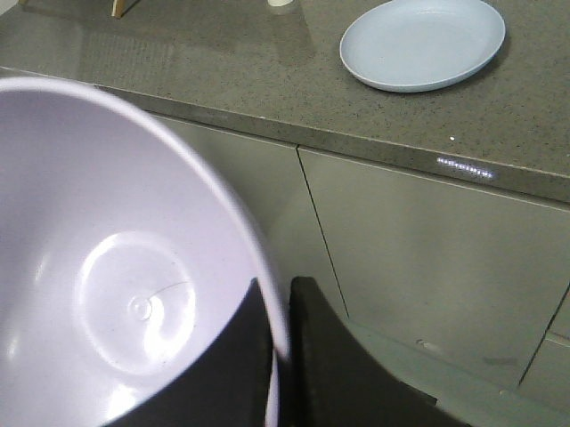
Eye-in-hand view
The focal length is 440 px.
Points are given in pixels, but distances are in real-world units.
**Question:** Next, the distance between point x=460, y=32 and point x=282, y=173.
**Answer:** About 0.340 m.

**Question:** Could you estimate how far point x=379, y=221 is from the camera?
**Answer:** 0.719 m or so.

**Question:** Tell me how far it is between point x=379, y=221 and point x=5, y=124.
**Answer:** The distance is about 0.640 m.

**Question:** Which one is farther, camera-wise: point x=282, y=173 or point x=557, y=111?
**Answer:** Probably point x=282, y=173.

